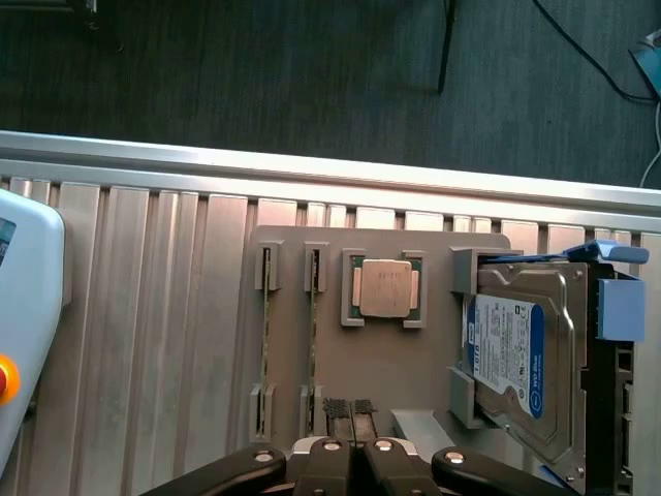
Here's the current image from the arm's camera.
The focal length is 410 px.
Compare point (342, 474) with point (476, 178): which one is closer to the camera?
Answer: point (342, 474)
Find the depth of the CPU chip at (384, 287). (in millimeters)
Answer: 306
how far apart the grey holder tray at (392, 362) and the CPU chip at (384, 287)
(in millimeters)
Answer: 61
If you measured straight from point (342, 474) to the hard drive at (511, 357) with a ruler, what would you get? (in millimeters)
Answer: 187
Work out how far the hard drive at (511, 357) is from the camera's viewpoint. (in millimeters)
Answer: 235
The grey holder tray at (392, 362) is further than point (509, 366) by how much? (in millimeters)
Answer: 81
